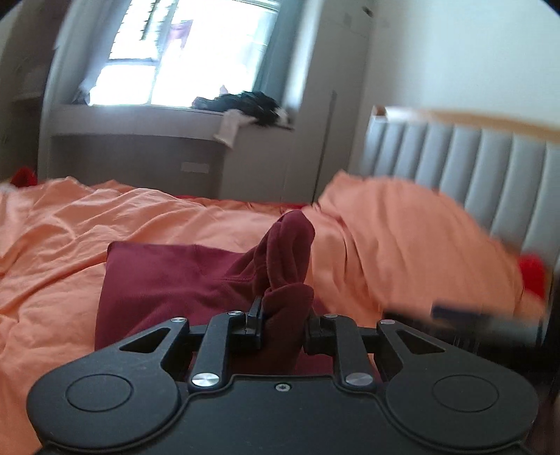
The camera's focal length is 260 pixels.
From the look of it, the grey padded headboard near [473, 158] is 0.8 m from the camera.
In camera coordinates, the spot at [90, 152] has a depth of 1.7 m.
The camera sees the spot at [198, 25] at a depth of 1.8 m.
Relative to the spot at [463, 294], the spot at [250, 102] is further back by 1.2 m.
Comparing how far the spot at [306, 103] and the orange bedsheet near [70, 228] are from the camera, the farther is the spot at [306, 103].
The depth of the spot at [395, 44] is 1.5 m.
